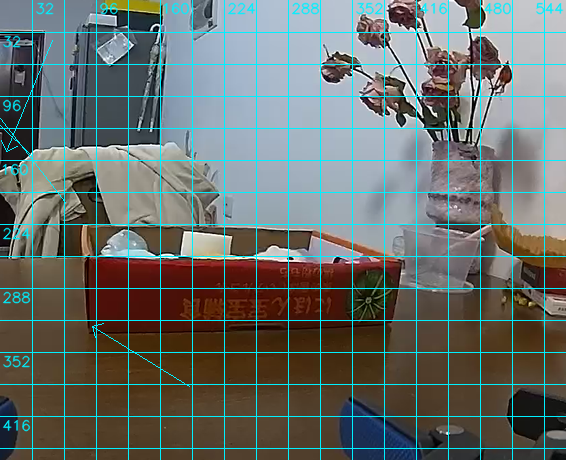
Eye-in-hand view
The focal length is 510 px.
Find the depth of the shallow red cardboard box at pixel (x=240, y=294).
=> From the viewpoint of this photo, the shallow red cardboard box at pixel (x=240, y=294) is 0.47 m away.
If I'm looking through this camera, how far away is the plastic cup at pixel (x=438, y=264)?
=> Looking through the camera, the plastic cup at pixel (x=438, y=264) is about 0.75 m away.
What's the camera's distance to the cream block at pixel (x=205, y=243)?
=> By my estimate, the cream block at pixel (x=205, y=243) is 0.59 m from the camera.
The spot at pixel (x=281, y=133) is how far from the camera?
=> The z-distance from the camera to the spot at pixel (x=281, y=133) is 1.75 m.
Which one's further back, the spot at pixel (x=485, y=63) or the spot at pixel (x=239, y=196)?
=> Given the spot at pixel (x=485, y=63) and the spot at pixel (x=239, y=196), the farther one from the lens is the spot at pixel (x=239, y=196).
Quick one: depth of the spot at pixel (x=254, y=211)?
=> Along the camera's viewing axis, the spot at pixel (x=254, y=211) is 1.94 m out.
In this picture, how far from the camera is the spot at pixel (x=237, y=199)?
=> The distance between the lens and the spot at pixel (x=237, y=199) is 2.09 m.
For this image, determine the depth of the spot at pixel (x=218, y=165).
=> From where the picture was taken, the spot at pixel (x=218, y=165) is about 2.29 m away.
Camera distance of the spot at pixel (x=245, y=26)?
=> The distance between the lens and the spot at pixel (x=245, y=26) is 2.01 m.
